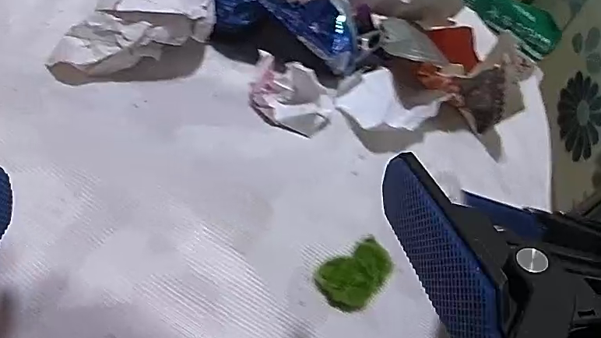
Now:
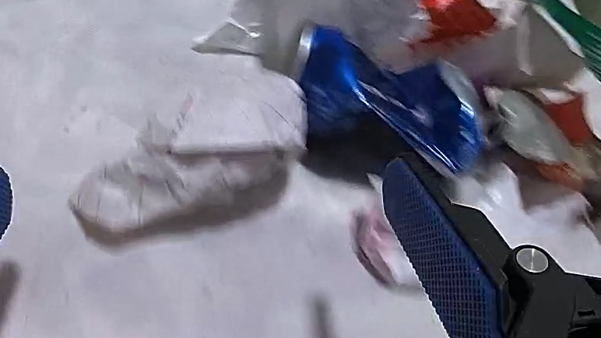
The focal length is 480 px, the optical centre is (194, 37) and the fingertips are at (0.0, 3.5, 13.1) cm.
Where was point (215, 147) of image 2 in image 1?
[145, 11]
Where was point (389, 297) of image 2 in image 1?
[274, 130]
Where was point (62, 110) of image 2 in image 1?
[44, 11]
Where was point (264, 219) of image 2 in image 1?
[184, 79]
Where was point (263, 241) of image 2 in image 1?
[182, 88]
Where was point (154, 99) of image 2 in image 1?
out of view
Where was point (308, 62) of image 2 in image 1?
out of view
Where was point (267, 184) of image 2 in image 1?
[184, 48]
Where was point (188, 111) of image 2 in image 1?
out of view
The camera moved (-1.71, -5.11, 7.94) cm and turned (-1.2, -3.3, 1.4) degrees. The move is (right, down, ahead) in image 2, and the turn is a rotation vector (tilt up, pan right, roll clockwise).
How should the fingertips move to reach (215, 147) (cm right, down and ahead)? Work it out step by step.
Match in image 1: (145, 11)
Lens distortion: small
With the camera's turn undone = (145, 11) rotated by (1.2, 3.3, -1.4) degrees = (172, 2)
Disparity in y = 2 - 147 = -145 px
Pixels from centre = 2 - 37 = -35 px
Depth = (focal length · move down - pixels from centre · move ahead) / disparity = (480 · (-5.11) - (-35) · 7.94) / (-145) = (-2452.8 - (-277.9)) / (-145) = -2174.9 / (-145) = 15.0 cm
Right of the camera = (x - centre x) · depth / focal length = (215 - 194) · 15.0 / 480 = 0.7 cm
Down from the camera = (y - centre y) · depth / focal length = (147 - 37) · 15.0 / 480 = 3.4 cm
From the fingertips = (right, down, depth) - fingertips = (0.7, 3.4, 15.0) - (0.0, 3.5, 13.1) = (0.7, -0.1, 1.9) cm
Between the fingers? no
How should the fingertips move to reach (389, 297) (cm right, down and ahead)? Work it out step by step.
Match in image 1: (274, 130)
Lens distortion: too large to triangulate
Estimated depth ≈ 13.9 cm
Right of the camera ≈ 6.8 cm
Down from the camera ≈ 9.0 cm
From the fingertips = (right, down, depth) - fingertips = (6.8, 9.0, 13.9) - (0.0, 3.5, 13.1) = (6.8, 5.5, 0.8) cm
Between the fingers? no
